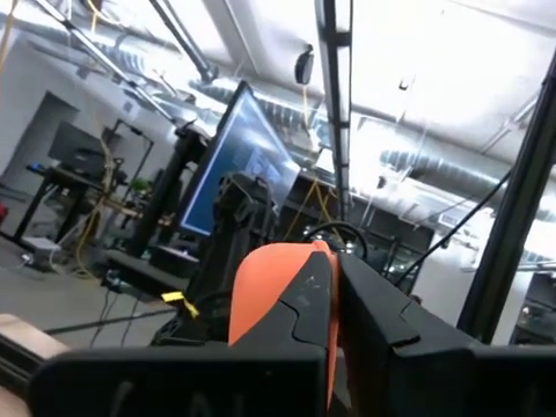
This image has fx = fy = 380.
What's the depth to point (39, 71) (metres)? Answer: 4.90 m.
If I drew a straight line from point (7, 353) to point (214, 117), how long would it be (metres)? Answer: 4.86 m.
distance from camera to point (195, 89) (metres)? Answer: 4.88 m.
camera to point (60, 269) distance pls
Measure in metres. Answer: 4.23 m.
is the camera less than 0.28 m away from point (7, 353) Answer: No.
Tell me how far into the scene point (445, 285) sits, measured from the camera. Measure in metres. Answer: 4.67 m.
